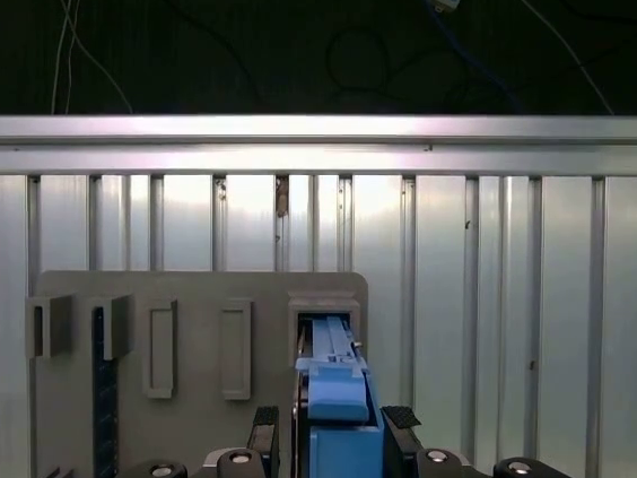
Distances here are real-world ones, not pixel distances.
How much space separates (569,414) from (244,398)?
207 mm

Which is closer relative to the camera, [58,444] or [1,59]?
[58,444]

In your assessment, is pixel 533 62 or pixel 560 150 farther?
pixel 533 62

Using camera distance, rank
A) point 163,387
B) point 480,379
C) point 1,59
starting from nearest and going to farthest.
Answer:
point 163,387 → point 480,379 → point 1,59

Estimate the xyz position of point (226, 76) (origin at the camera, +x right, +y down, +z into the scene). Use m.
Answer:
(-0.222, -0.392, 1.083)

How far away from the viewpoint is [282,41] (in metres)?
1.089

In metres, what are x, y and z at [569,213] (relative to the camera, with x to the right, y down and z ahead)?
(0.159, -0.016, 0.288)

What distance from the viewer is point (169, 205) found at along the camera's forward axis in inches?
11.14

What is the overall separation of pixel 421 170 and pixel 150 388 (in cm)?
21.4

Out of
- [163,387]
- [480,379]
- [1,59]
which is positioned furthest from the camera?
[1,59]

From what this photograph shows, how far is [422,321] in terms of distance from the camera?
28.5cm

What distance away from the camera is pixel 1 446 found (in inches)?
10.93

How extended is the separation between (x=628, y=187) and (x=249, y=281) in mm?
247

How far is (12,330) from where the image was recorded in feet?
0.915

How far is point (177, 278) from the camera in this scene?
0.899 ft

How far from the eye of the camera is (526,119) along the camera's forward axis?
287 millimetres

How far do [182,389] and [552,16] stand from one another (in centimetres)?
124.0

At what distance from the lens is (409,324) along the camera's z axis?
28.6 centimetres

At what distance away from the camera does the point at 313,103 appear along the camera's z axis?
1.086m

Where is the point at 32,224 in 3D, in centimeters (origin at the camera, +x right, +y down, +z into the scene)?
(-18.5, -1.0, 28.2)

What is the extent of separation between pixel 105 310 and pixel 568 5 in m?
1.286

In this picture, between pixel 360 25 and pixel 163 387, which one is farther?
pixel 360 25

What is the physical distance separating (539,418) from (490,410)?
3.1 cm
